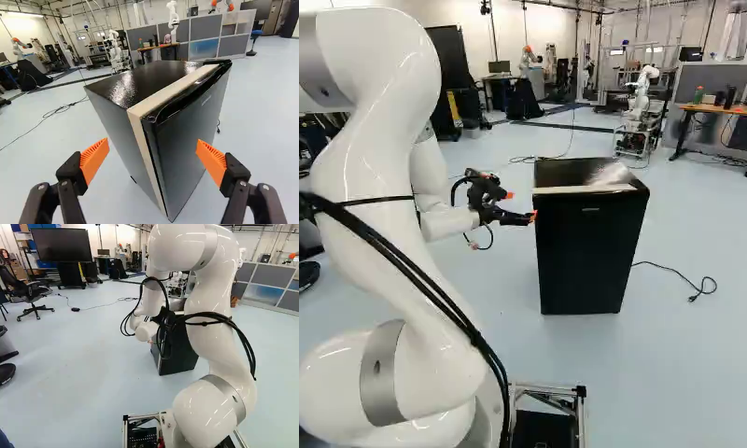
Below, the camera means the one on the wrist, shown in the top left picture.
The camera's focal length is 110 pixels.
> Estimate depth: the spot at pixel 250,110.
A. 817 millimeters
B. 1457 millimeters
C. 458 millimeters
B
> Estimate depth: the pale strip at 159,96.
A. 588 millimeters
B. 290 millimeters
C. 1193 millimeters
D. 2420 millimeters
B
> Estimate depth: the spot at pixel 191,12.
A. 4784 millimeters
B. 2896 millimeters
B
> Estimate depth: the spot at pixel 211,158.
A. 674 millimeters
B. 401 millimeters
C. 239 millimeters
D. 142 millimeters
D
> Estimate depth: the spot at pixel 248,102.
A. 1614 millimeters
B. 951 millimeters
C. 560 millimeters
A
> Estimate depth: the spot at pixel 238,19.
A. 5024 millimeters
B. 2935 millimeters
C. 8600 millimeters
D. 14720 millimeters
B
